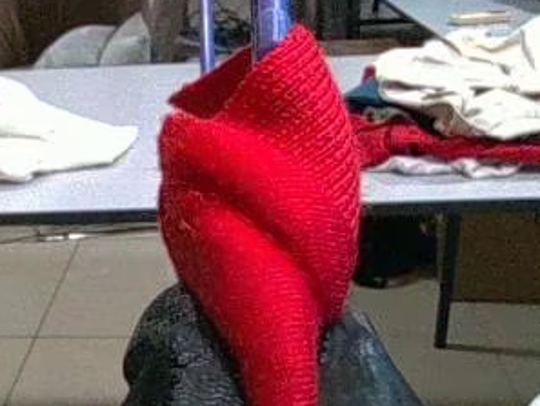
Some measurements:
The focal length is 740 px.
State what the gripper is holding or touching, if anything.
a red knitted fabric
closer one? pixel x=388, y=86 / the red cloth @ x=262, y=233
the red cloth @ x=262, y=233
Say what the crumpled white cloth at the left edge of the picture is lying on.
a light-colored table
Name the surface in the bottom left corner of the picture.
a tiled floor
